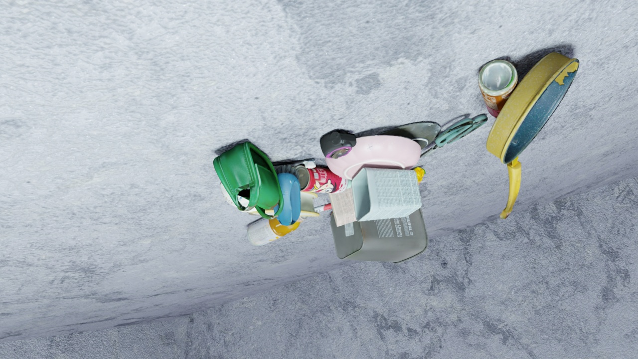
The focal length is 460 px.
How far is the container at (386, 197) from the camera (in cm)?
90.2
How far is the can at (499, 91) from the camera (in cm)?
76.4
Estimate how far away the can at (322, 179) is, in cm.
96.9
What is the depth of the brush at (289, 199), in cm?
89.0
